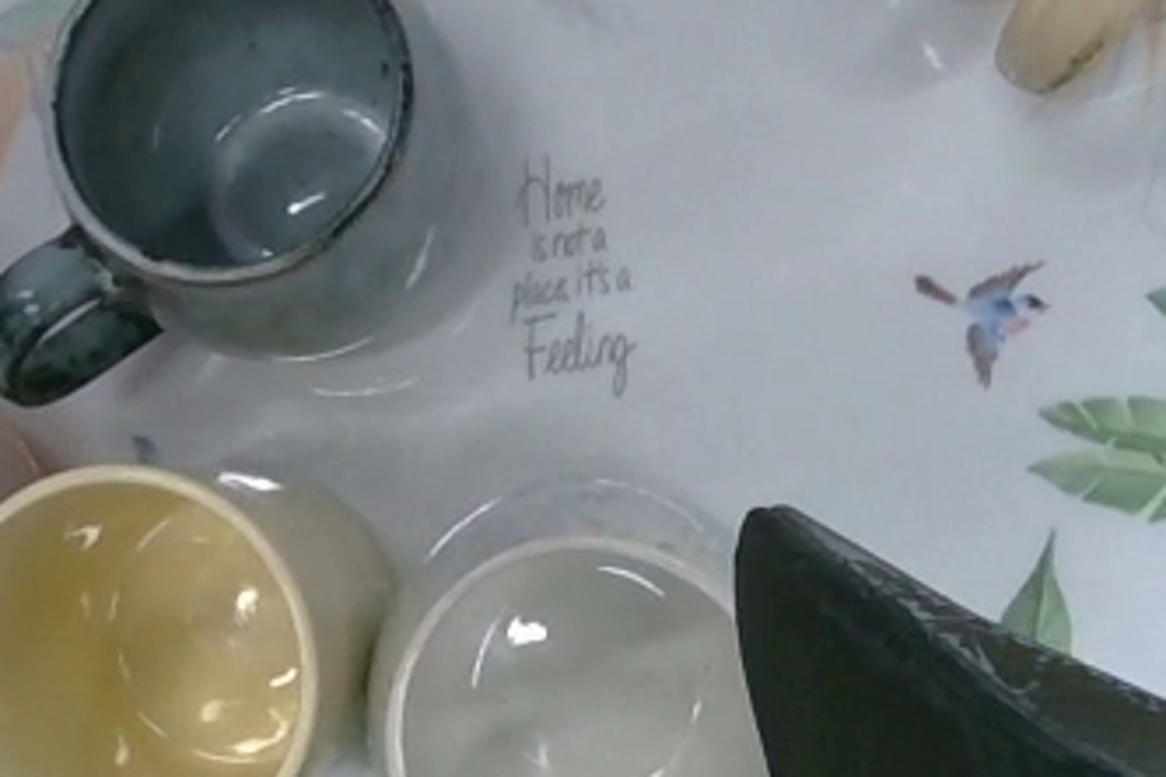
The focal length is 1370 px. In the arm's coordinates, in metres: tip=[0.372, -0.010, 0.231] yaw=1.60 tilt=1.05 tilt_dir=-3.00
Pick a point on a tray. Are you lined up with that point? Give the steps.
Tray: pixel (1115, 351)
Spot straight below the gripper: (456, 569)
Error right in the image ≈ 0.152 m
Error up in the image ≈ 0.054 m
Image right, in the arm's axes = (cos(yaw), sin(yaw)) = (cos(1.60), sin(1.60)) = (-0.029, 1.000)
Image up, in the arm's axes = (-sin(yaw), cos(yaw)) = (-1.000, -0.029)
Move = error right × image right + error up × image up = 0.152 × (-0.029, 1.000) + 0.054 × (-1.000, -0.029) = (-0.058, 0.150) m
Target = tip + move = (0.372, -0.010) + (-0.058, 0.150) = (0.314, 0.140) m
Distance to move = √((-0.058)² + 0.150²) = 0.161 m
Lined up (within 0.02 m)? 0.161 ≥ 0.02, so no
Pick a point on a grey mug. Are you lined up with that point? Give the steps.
Grey mug: pixel (257, 134)
Spot straight below the gripper: (456, 569)
Error right in the image ≈ -0.061 m
Error up in the image ≈ 0.115 m
Image right, in the arm's axes = (cos(yaw), sin(yaw)) = (cos(1.60), sin(1.60)) = (-0.029, 1.000)
Image up, in the arm's axes = (-sin(yaw), cos(yaw)) = (-1.000, -0.029)
Move = error right × image right + error up × image up = -0.061 × (-0.029, 1.000) + 0.115 × (-1.000, -0.029) = (-0.113, -0.064) m
Target = tip + move = (0.372, -0.010) + (-0.113, -0.064) = (0.259, -0.074) m
Distance to move = √((-0.113)² + (-0.064)²) = 0.130 m
Lined up (within 0.02 m)? 0.130 ≥ 0.02, so no
